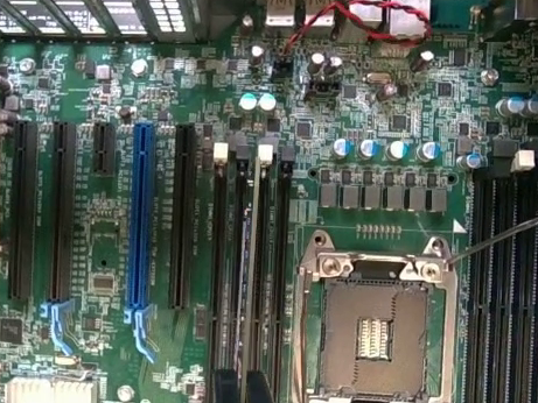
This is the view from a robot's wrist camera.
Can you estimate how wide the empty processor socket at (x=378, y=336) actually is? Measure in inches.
Around 1.9 inches

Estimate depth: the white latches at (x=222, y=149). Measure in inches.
Around 8.3 inches

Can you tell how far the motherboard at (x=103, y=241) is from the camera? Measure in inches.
Around 9.2 inches

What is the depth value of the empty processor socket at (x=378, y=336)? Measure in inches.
Around 8.8 inches

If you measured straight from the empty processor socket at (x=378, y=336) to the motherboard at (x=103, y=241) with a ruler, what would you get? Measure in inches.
Around 5.7 inches

